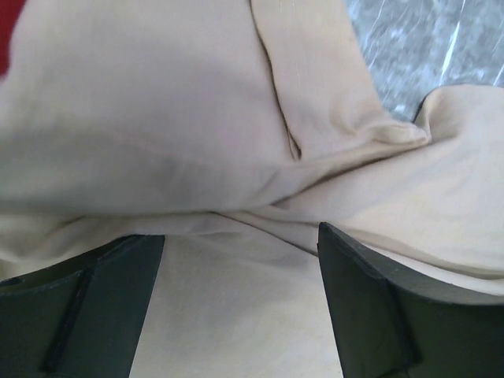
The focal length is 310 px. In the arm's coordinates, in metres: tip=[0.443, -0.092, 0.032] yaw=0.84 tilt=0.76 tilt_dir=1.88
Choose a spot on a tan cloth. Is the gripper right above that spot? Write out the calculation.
Tan cloth: pixel (223, 126)
Where the gripper would land: (223, 214)
Error right in the image ≈ 0.000 m
Error up in the image ≈ 0.047 m
Image right, in the arm's axes = (cos(yaw), sin(yaw)) = (cos(0.84), sin(0.84)) = (0.667, 0.745)
Image up, in the arm's axes = (-sin(yaw), cos(yaw)) = (-0.745, 0.667)
Move = error right * image right + error up * image up = 0.000 * (0.667, 0.745) + 0.047 * (-0.745, 0.667) = (-0.035, 0.031) m
Goal = tip + move = (0.443, -0.092) + (-0.035, 0.031) = (0.408, -0.061) m
Distance to move = sqrt((-0.035)^2 + 0.031^2) = 0.047 m
Lined up (within 0.02 m)? 0.047 >= 0.02, so no
